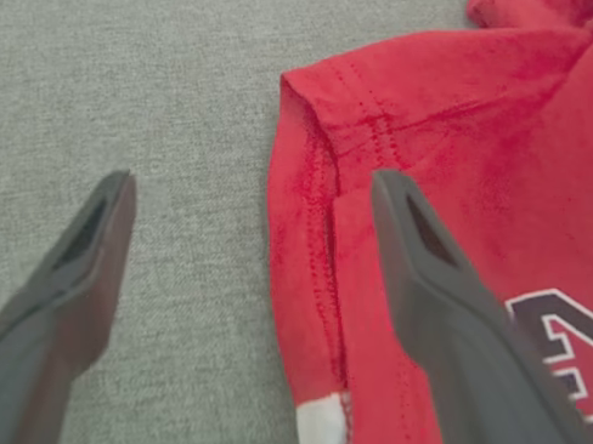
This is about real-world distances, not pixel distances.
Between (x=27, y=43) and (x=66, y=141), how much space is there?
2.32 inches

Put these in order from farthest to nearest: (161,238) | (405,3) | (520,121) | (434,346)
(405,3)
(520,121)
(161,238)
(434,346)

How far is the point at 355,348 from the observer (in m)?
0.155

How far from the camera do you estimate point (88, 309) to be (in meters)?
0.081

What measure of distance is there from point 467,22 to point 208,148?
0.143 meters

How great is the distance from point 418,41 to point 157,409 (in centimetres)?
14.6

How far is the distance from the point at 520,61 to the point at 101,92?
0.486 feet

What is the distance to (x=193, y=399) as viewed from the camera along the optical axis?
0.485ft

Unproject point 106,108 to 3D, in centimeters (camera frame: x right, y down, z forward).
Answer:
(-6.6, -3.9, 19.6)

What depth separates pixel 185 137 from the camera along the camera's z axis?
194mm

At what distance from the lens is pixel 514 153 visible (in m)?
0.194

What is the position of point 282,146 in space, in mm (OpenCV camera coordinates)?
(-5, -24, 187)

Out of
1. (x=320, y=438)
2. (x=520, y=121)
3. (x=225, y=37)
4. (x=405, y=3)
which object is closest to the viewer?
(x=320, y=438)

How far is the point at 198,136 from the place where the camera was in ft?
0.640

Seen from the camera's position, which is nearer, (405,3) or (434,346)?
(434,346)

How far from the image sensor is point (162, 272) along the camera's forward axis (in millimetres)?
164

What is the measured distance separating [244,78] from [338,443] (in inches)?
5.15

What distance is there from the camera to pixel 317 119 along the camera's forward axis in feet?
0.628

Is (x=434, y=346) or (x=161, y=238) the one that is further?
(x=161, y=238)

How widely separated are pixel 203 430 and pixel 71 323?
7.5cm

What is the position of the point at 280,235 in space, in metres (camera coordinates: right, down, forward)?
(-0.005, 0.004, 0.170)

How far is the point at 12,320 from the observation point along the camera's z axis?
0.243 feet

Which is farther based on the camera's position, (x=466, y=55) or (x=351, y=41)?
(x=351, y=41)
